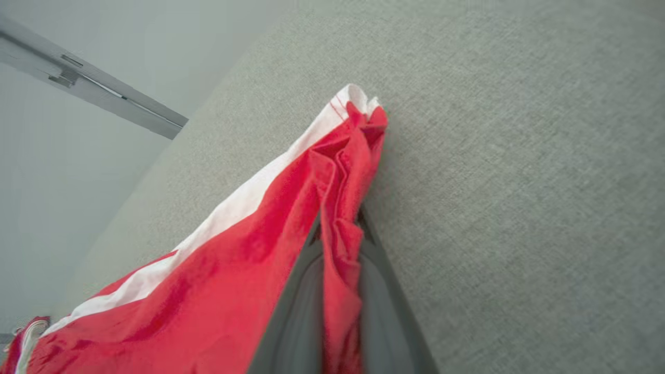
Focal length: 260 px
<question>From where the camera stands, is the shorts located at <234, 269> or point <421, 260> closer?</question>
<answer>Point <421, 260>, it seems.</answer>
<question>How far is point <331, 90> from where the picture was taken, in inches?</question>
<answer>Its depth is about 6.9 in.</answer>
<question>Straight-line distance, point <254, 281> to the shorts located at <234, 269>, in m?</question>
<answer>Around 0.018 m.</answer>
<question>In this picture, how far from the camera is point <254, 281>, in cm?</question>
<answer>That's 14.4 cm.</answer>
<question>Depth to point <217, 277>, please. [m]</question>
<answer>The depth is 0.158 m.</answer>
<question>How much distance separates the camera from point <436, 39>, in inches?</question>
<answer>Point <436, 39> sits about 5.6 in away.</answer>
